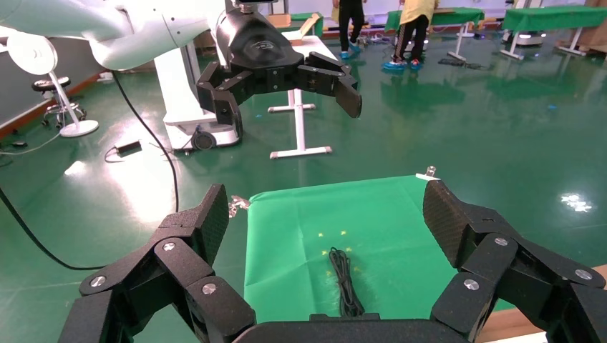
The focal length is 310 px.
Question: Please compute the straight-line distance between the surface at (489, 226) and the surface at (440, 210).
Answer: The estimated distance from the surface at (440, 210) to the surface at (489, 226) is 0.9 inches.

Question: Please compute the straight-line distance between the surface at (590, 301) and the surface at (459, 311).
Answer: The estimated distance from the surface at (459, 311) to the surface at (590, 301) is 1.4 inches.

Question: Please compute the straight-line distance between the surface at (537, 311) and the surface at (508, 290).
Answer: The estimated distance from the surface at (508, 290) to the surface at (537, 311) is 0.4 inches.

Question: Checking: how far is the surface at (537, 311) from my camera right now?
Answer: The depth of the surface at (537, 311) is 3.7 inches.

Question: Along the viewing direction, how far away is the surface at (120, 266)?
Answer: The picture puts the surface at (120, 266) at a depth of 3.6 inches.

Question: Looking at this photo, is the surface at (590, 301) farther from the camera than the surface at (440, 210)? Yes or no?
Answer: No

